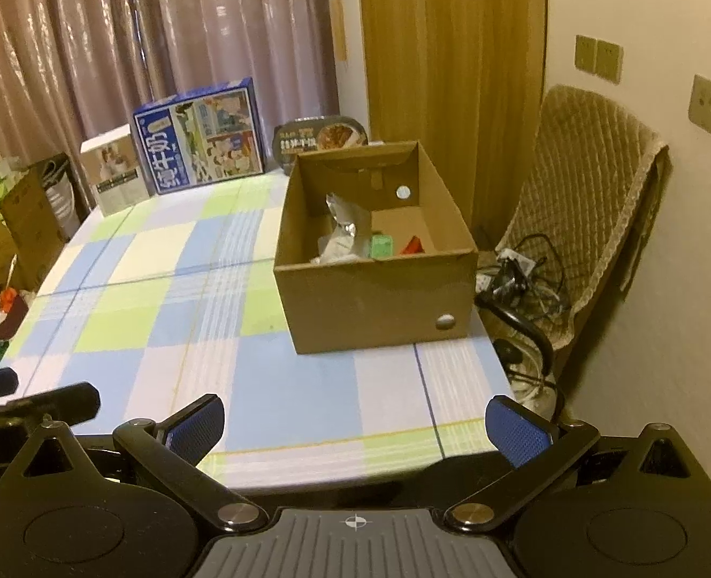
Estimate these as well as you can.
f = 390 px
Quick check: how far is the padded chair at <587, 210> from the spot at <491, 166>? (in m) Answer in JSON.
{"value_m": 0.385}
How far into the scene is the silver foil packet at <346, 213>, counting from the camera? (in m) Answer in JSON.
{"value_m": 0.551}
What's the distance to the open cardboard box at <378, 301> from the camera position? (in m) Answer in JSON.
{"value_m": 0.431}
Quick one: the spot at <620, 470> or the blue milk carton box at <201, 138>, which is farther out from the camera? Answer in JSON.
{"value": "blue milk carton box at <201, 138>"}
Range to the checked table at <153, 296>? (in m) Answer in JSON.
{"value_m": 0.602}
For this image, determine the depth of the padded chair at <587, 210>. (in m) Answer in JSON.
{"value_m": 0.779}
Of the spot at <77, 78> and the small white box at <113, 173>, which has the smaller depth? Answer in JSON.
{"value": "small white box at <113, 173>"}
